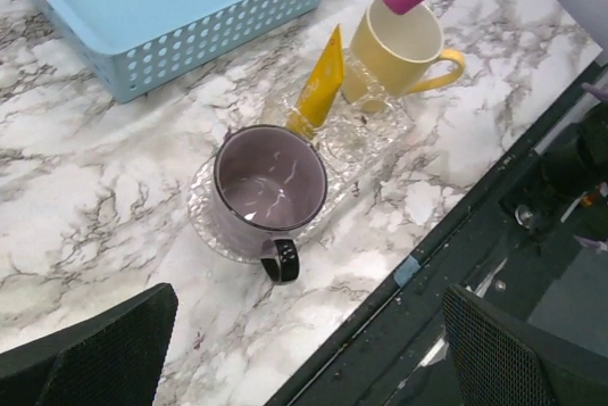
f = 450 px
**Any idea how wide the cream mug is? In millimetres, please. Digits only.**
113

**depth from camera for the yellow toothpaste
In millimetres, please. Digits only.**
341

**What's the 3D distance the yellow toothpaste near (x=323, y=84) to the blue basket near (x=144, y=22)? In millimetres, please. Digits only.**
230

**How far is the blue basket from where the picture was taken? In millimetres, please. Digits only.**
444

